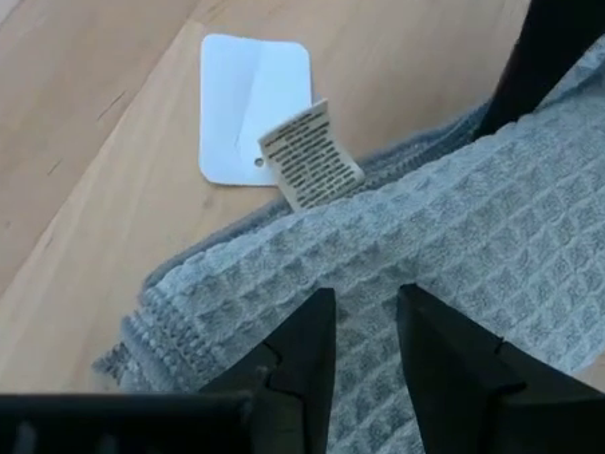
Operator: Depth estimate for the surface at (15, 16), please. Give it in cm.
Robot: 13.9
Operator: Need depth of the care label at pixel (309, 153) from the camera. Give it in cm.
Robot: 13.8
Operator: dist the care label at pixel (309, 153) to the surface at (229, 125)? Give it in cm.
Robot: 2.7
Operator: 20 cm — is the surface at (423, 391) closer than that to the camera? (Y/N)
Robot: Y
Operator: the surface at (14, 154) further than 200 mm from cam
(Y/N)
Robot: N
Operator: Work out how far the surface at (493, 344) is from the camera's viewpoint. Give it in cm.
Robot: 7.0
